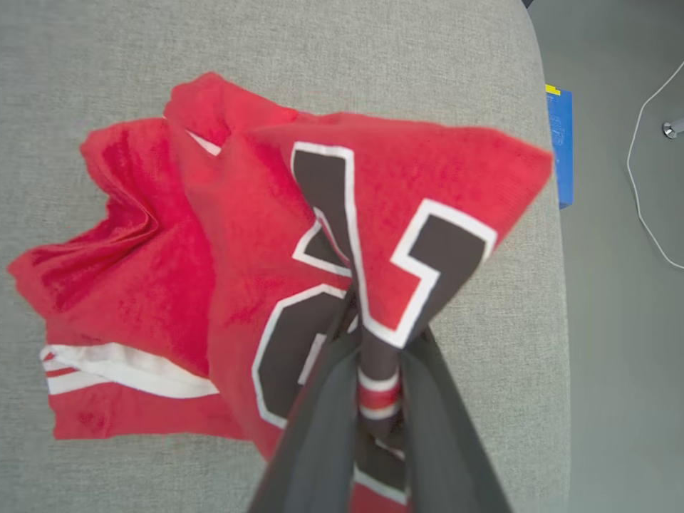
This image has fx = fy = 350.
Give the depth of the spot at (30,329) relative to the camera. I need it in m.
Approximately 0.186 m.
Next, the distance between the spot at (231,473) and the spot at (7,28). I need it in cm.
Straight line: 29.2 cm.
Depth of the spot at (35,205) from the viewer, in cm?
It's roughly 19.3 cm from the lens.
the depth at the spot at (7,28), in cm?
20.6 cm, roughly.
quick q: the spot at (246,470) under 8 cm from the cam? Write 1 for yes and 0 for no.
0
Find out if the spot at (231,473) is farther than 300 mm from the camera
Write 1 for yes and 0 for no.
0
